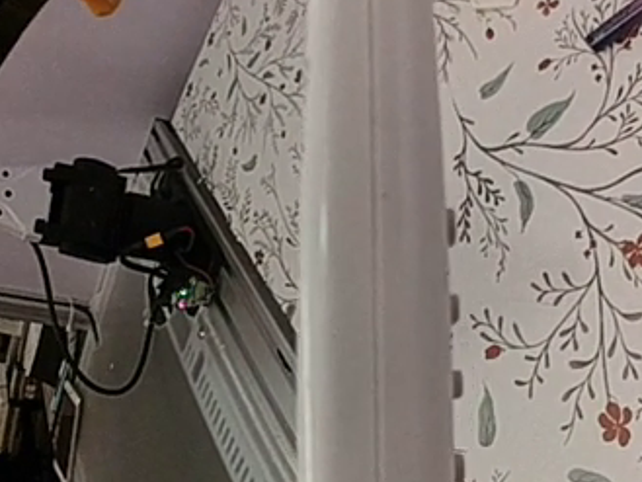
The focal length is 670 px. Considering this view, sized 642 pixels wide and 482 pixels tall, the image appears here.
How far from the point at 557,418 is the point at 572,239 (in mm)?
82

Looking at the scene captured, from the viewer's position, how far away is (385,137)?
2.83 inches

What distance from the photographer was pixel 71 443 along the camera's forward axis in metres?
0.898

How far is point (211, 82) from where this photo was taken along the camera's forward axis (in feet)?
2.266

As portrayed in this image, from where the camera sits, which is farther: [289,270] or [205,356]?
[205,356]

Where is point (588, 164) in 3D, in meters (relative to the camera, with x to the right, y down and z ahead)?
(0.123, -0.035, 0.290)

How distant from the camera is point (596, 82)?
29.2cm

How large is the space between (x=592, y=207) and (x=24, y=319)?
2.616ft

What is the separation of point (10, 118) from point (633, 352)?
72.6 centimetres

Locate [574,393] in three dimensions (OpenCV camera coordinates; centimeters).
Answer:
(11.1, 6.7, 27.4)

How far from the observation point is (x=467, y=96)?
1.200 feet

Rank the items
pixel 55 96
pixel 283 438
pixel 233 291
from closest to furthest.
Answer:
pixel 283 438
pixel 233 291
pixel 55 96

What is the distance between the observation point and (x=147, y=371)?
68.7 centimetres

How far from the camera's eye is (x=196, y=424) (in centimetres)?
57.1

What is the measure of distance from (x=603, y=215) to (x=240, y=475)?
0.345 meters

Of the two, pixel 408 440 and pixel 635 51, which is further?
pixel 635 51

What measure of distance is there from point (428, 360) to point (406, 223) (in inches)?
0.57

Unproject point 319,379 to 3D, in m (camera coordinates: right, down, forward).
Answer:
(0.000, 0.014, 0.066)

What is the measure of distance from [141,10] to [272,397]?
0.500 m

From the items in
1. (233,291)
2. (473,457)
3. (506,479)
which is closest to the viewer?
(506,479)

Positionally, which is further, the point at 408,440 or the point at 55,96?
the point at 55,96

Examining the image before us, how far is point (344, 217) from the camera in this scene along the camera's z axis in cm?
7.0

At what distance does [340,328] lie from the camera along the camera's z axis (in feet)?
0.219
